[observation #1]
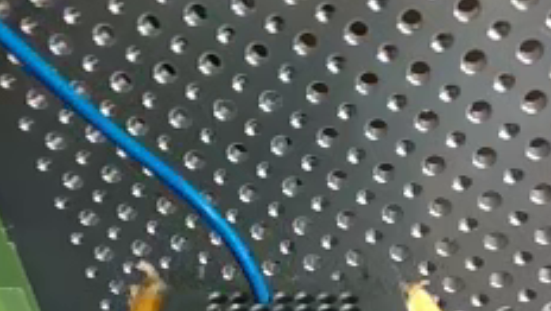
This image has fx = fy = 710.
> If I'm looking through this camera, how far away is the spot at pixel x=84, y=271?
That's 35.0 centimeters.
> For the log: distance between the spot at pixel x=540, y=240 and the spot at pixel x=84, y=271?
Estimated: 21.3 centimeters.
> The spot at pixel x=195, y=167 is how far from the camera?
Depth: 31.4 centimeters.
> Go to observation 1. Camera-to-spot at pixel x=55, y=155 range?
32.3 centimeters.
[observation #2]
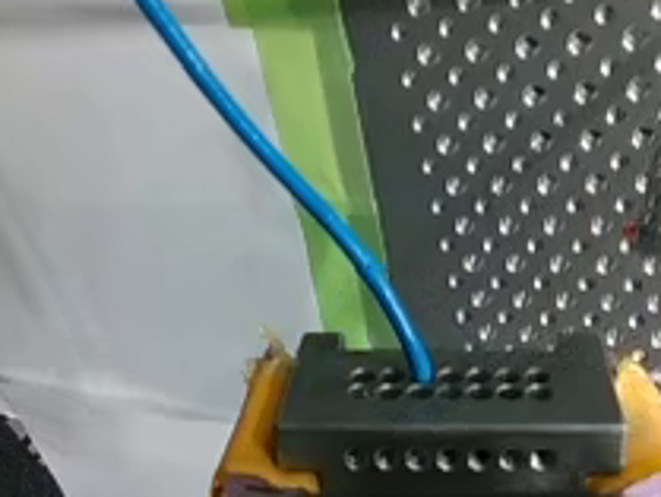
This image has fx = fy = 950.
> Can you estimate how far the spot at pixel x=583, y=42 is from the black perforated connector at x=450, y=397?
I get 26.4 centimeters.
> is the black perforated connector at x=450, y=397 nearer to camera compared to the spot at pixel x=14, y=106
Yes.
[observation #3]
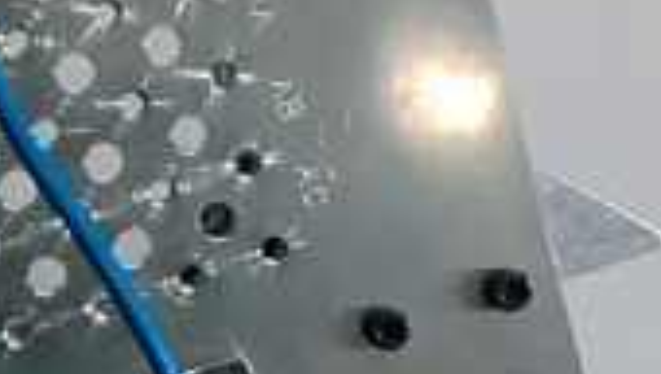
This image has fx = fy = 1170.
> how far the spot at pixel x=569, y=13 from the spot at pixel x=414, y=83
Close to 5.3 centimeters.
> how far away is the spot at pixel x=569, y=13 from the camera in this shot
Roughly 29.8 centimeters from the viewpoint.
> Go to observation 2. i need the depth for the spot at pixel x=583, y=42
Maybe 34.9 centimeters.
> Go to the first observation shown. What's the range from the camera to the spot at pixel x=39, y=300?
About 36.2 centimeters from the camera.
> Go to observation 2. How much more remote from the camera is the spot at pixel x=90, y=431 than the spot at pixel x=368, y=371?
52.5 centimeters farther.
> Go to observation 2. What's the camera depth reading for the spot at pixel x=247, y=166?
The spot at pixel x=247, y=166 sits about 44.4 centimeters away.
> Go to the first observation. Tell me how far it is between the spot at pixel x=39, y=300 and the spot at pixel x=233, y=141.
Just about 14.3 centimeters.
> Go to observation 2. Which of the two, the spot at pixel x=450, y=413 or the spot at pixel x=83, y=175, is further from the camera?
The spot at pixel x=83, y=175 is farther.
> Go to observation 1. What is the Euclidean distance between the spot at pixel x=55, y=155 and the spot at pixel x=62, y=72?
~4.0 centimeters
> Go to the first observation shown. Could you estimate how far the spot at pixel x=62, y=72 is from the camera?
The depth is 30.5 centimeters.
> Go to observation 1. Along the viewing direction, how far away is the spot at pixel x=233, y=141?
The spot at pixel x=233, y=141 sits about 30.5 centimeters away.
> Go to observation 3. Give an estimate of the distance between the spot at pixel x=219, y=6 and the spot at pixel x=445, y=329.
The distance is about 8.9 centimeters.
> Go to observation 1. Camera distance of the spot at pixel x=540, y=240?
About 30.3 centimeters from the camera.
